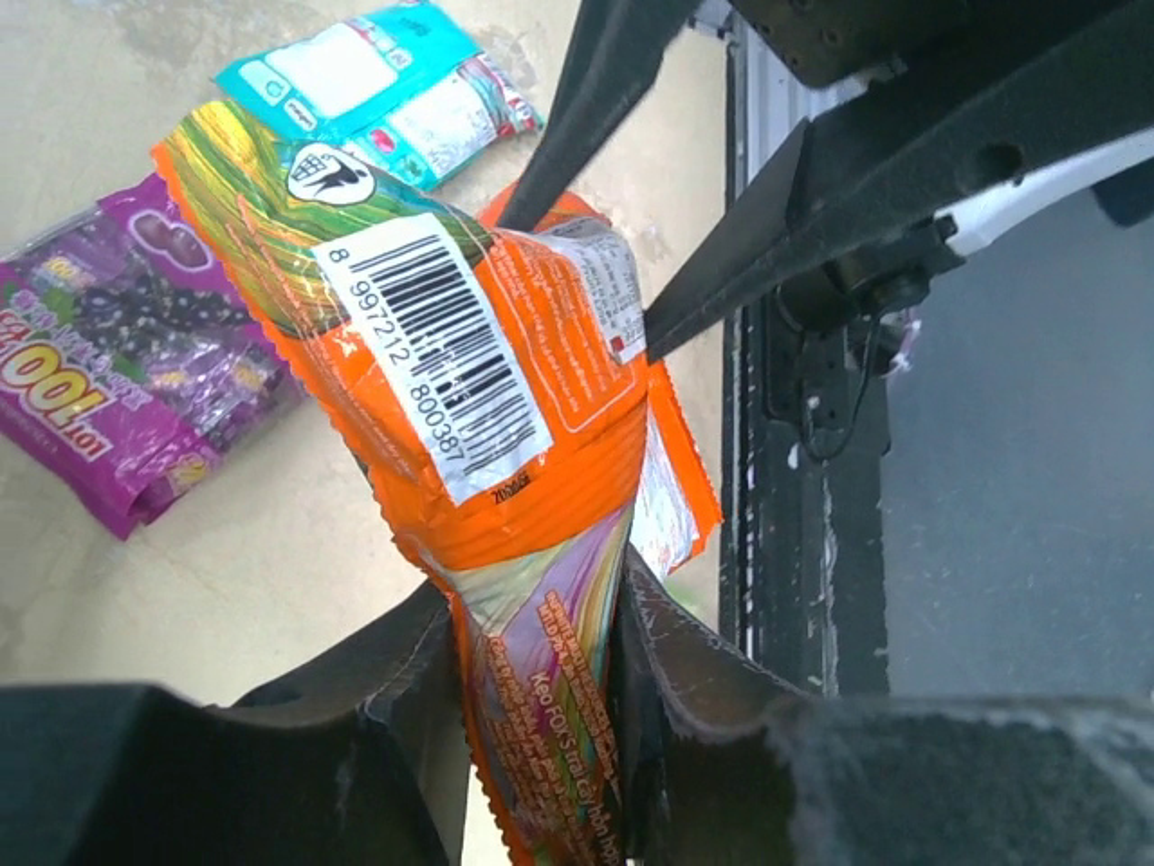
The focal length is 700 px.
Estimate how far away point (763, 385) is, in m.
0.52
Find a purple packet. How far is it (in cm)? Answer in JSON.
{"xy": [137, 368], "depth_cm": 32.7}
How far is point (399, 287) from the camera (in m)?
0.09
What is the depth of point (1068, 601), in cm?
56.8
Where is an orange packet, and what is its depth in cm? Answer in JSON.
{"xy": [471, 352], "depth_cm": 9.3}
